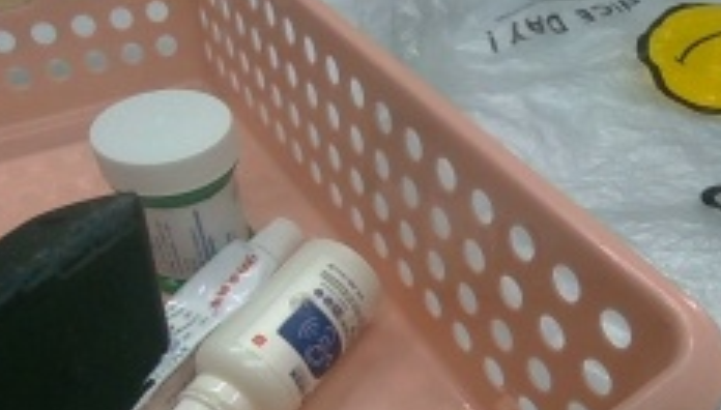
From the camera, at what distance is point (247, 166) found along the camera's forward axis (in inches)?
11.19

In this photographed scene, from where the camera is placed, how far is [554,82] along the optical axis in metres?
0.328

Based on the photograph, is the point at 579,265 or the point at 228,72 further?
the point at 228,72

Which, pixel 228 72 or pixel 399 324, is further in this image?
pixel 228 72

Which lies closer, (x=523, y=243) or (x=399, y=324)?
(x=523, y=243)

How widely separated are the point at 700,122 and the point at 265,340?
9.10 inches

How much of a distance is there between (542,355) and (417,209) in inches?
2.16

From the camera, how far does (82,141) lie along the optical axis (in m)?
0.303

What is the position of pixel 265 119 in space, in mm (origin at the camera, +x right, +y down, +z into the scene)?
(-36, -33, 277)

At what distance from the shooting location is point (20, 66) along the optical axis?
0.300m

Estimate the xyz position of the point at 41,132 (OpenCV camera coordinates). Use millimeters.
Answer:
(-131, -29, 307)

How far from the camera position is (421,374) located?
202mm

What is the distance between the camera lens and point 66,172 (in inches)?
11.31

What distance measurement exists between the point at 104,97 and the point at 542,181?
0.235m

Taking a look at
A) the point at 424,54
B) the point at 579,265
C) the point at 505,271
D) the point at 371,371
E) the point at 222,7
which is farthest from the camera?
the point at 424,54

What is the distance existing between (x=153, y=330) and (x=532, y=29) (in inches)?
12.91

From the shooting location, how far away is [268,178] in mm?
277

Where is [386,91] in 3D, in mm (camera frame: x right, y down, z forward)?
(8, -30, 184)

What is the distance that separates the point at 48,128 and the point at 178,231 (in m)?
0.124

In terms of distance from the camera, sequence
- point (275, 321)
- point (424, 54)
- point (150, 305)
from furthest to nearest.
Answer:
point (424, 54)
point (275, 321)
point (150, 305)

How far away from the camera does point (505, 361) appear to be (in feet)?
0.555

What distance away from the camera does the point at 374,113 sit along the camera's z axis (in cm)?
19.3
